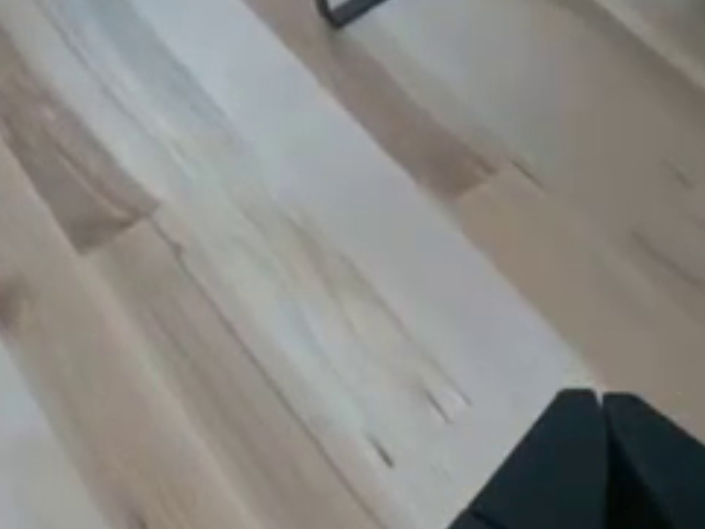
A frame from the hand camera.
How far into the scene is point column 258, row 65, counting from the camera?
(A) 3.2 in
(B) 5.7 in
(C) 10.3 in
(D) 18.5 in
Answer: D
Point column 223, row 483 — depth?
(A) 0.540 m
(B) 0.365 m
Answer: B
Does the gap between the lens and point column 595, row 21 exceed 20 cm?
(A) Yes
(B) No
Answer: A
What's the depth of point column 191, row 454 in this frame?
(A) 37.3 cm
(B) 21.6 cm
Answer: A
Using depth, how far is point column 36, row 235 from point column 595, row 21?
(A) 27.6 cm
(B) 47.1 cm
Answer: A
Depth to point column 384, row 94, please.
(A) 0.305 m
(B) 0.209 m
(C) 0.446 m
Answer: C
